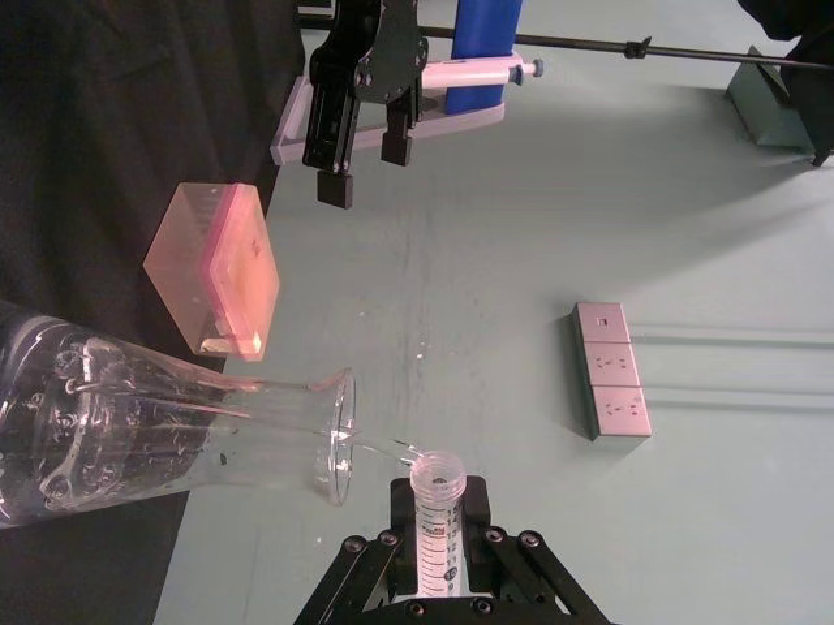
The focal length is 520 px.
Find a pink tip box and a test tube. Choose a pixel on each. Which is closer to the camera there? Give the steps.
Pink tip box: at (210, 261), depth ≈ 32.2 cm
Test tube: at (438, 475), depth ≈ 15.1 cm
Depths: 15.1 < 32.2
Closer to the camera: test tube
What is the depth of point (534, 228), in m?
1.055
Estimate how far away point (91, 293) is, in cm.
27.3
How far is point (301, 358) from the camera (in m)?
0.872
